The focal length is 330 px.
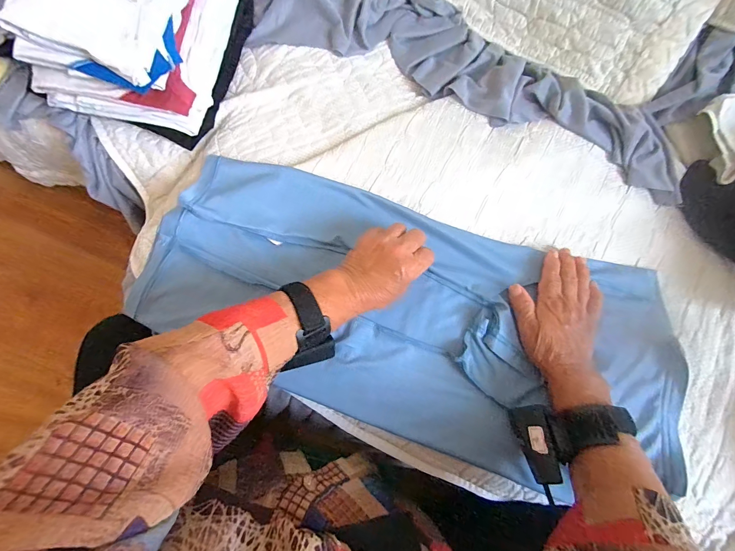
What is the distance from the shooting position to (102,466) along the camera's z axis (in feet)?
0.581

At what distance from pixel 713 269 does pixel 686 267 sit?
0.105 feet

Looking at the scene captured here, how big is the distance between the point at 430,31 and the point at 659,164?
0.370 metres

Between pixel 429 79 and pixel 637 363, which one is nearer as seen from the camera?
pixel 637 363

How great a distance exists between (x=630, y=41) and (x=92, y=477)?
29.09 inches

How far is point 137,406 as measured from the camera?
0.200m

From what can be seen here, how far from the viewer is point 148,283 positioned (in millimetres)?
394

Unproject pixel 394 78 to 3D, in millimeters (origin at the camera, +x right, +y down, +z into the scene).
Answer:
(39, -290, 488)

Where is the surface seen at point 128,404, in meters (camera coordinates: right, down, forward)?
(-0.142, 0.077, 0.198)

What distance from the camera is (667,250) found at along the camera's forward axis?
0.436 m

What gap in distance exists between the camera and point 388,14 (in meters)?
0.513

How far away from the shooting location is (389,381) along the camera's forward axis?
1.247 feet

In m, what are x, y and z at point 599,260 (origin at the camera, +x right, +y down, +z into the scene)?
(0.303, -0.020, 0.434)

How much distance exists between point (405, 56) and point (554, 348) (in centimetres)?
45.0

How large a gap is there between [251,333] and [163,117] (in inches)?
14.55

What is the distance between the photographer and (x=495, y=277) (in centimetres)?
40.4

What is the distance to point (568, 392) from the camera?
0.333m

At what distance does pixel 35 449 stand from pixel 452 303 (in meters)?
0.364

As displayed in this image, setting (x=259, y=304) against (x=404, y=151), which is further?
(x=404, y=151)

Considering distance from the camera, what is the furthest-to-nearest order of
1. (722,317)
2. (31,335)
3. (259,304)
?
(31,335) → (722,317) → (259,304)

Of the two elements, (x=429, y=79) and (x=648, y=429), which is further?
(x=429, y=79)

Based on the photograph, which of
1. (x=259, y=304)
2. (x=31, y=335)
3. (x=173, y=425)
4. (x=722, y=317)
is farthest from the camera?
(x=31, y=335)

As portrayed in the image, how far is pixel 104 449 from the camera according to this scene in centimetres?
18.2
